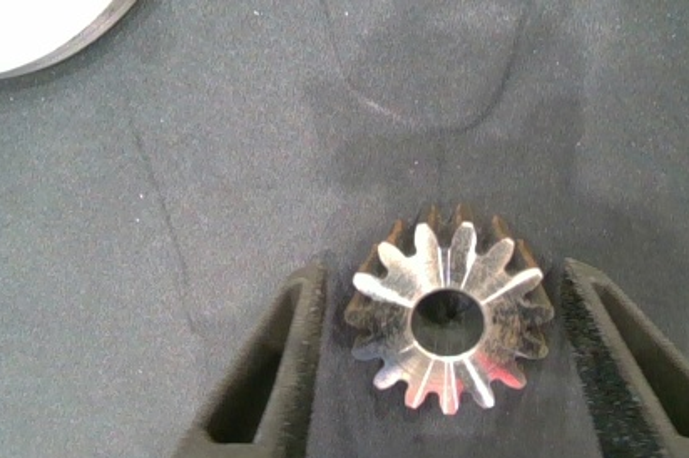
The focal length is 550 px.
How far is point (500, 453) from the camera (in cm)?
14.8
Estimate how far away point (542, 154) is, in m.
0.120
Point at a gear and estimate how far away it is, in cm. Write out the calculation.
Location: (449, 311)
Edges: (374, 358), (531, 259)
Apparent size = sqrt((531 - 374)^2 + (358 - 259)^2) = 186 px
Physical size ≈ 4.1 cm
Distance = focal length * physical size / apparent size = 550 * 4.1 / 186 = 12.1 cm
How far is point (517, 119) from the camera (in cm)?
11.9
